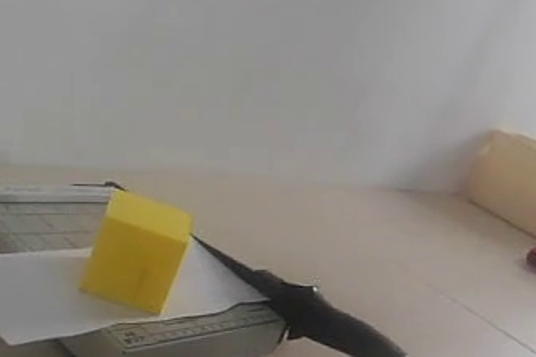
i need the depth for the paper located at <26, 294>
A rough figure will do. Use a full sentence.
The paper located at <26, 294> has a depth from the camera of 52cm.

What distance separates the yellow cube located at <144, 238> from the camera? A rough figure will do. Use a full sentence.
Looking through the camera, the yellow cube located at <144, 238> is about 53cm away.

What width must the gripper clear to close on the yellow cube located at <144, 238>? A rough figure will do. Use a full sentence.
The yellow cube located at <144, 238> is roughly 6cm across.

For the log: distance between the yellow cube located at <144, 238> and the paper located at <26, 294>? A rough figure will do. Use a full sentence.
The 3D distance between the yellow cube located at <144, 238> and the paper located at <26, 294> comes to 9cm.

